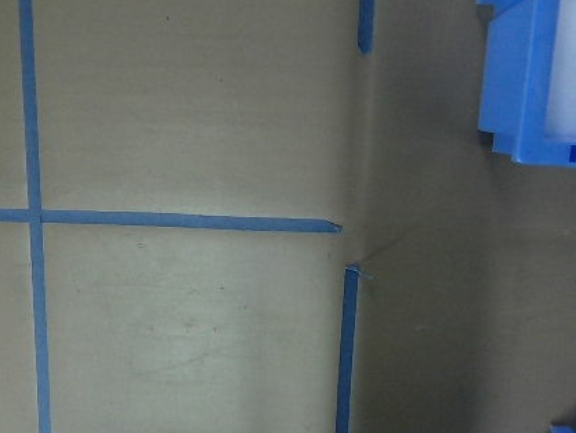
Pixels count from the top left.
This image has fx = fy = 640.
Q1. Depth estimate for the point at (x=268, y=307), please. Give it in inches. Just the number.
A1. 18.6

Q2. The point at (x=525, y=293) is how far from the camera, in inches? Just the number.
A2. 18.1

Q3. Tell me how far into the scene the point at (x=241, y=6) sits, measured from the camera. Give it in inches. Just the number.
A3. 17.1

